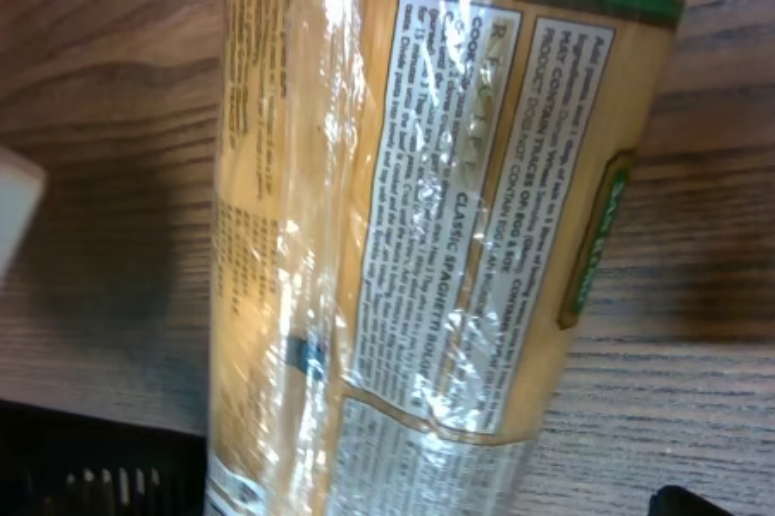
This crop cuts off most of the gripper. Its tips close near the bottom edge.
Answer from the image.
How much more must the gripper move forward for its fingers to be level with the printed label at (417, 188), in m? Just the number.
0.008

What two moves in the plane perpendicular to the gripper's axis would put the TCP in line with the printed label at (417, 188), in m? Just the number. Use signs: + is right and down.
0.005, -0.053

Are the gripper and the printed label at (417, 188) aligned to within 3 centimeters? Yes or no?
no

